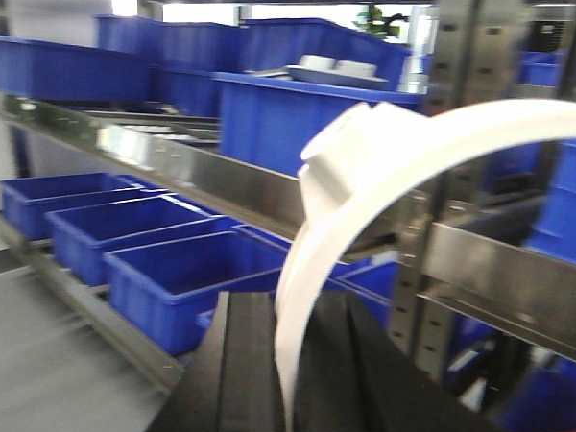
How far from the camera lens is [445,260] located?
0.674 metres

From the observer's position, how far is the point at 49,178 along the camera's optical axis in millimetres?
2076

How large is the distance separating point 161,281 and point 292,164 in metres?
0.915

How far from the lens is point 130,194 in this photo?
2.049 meters

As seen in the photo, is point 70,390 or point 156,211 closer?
point 70,390

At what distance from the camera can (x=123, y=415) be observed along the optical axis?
149.9 cm

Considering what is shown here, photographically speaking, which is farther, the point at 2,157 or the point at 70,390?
the point at 2,157

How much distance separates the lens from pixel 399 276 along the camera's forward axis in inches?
29.49

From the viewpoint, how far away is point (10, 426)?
144.9cm

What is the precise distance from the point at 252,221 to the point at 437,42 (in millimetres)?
388

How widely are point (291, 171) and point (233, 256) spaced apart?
97.9 cm

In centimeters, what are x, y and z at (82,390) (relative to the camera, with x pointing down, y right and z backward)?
(56.8, -67.2, -159.0)

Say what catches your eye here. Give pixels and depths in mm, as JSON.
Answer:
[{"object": "wider socket", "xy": [348, 159], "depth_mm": 94}]

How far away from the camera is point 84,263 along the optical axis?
5.076ft

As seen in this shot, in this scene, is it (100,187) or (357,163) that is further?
(100,187)

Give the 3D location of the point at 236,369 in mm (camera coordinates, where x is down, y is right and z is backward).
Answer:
(27, -9, -86)

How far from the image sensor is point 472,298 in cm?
65.8

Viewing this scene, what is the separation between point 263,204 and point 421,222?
244 mm
